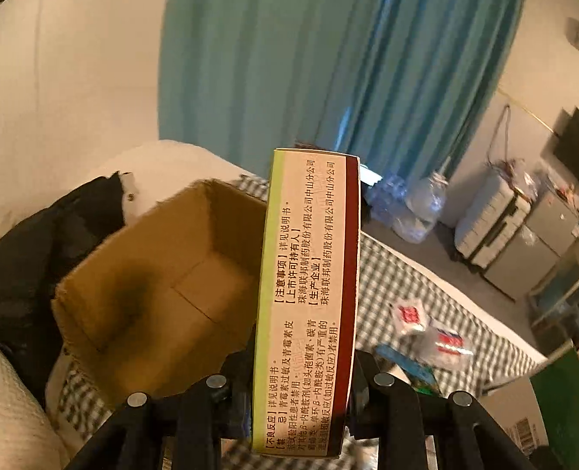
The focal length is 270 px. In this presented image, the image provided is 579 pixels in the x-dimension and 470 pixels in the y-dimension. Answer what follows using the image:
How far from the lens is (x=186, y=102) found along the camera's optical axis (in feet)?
2.474

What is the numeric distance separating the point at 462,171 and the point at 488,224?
0.494 metres

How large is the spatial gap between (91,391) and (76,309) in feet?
0.409

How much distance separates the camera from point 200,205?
0.356 m

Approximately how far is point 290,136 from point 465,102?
1.269 m

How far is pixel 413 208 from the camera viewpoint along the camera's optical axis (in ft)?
4.686

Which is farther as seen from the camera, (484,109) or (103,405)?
(484,109)

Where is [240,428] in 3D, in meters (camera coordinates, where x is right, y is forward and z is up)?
(-0.014, 0.058, -0.053)

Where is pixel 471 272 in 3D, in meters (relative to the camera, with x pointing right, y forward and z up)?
(1.236, 1.485, -0.223)

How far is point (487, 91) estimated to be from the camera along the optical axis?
3.935 ft

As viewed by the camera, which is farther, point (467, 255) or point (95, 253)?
point (467, 255)

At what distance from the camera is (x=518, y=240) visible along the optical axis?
117.2 centimetres

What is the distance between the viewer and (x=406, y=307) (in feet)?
1.345

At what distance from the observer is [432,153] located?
1712 mm

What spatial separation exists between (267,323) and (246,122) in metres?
1.075

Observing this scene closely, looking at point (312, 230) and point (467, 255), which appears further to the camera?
point (467, 255)

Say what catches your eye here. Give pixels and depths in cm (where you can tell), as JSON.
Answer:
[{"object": "slim medicine box", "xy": [308, 296], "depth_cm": 7.9}, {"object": "checked cloth", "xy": [440, 306], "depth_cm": 41.6}, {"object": "open brown cardboard box", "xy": [157, 279], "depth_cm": 33.8}, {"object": "green-and-white box", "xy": [558, 417]}]

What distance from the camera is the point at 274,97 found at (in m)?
1.068
